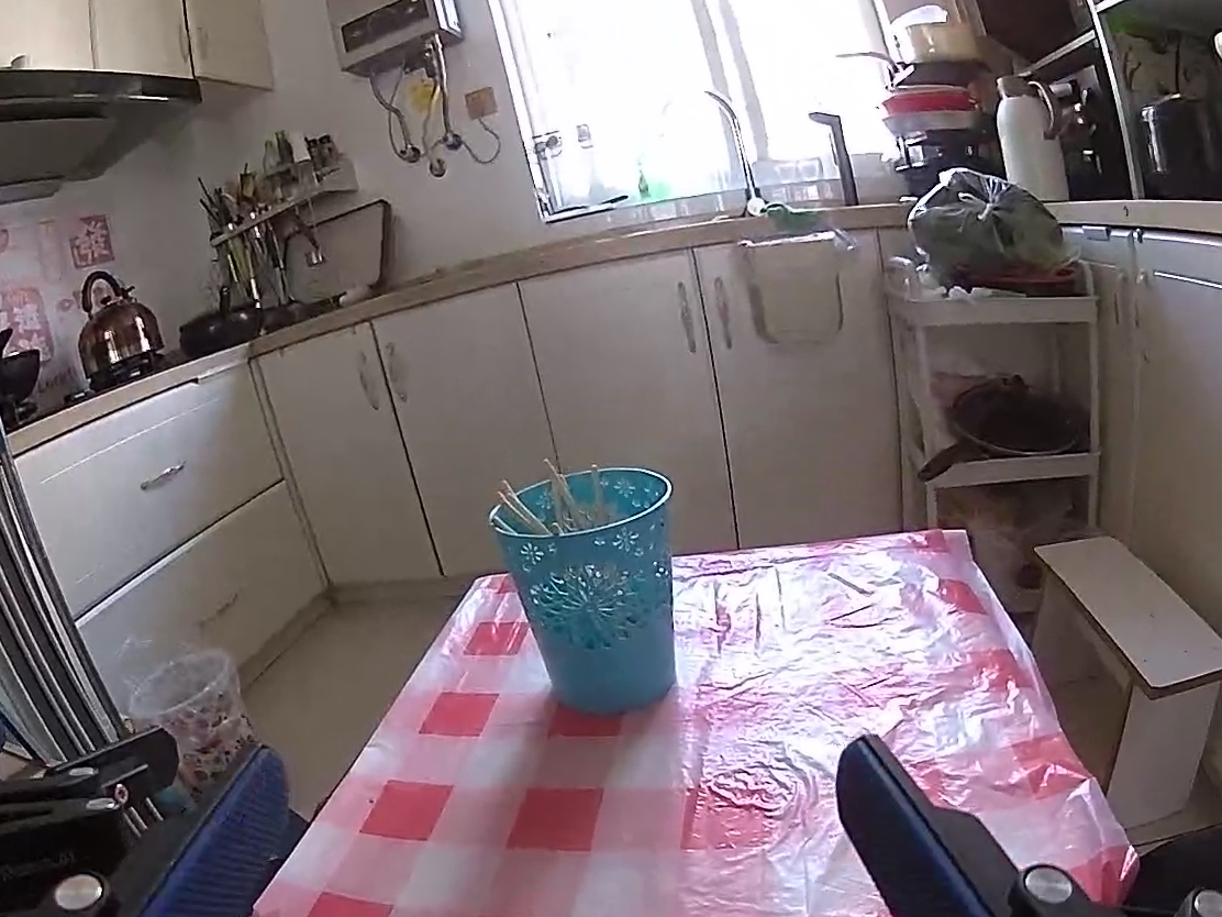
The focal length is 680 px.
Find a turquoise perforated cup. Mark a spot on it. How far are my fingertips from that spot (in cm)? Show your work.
Where the fingertips would meet: at (571, 746), depth ≈ 12.9 cm
Turquoise perforated cup: at (590, 586), depth ≈ 45.7 cm
Forward = object depth - fingertip depth = 45.7 - 12.9 = 32.8 cm
Right of the fingertips ≈ 1.6 cm
Down from the fingertips ≈ -1.9 cm
Total distance = √(forward² + right² + down²) = √(32.8² + 1.6² + (-1.9)²) = 32.9 cm
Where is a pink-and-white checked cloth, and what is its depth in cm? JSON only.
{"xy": [674, 833], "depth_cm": 38.6}
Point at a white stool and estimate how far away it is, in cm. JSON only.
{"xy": [1134, 637], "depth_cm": 61.9}
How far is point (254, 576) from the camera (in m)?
1.56
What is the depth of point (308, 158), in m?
1.68
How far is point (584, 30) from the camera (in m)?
1.51
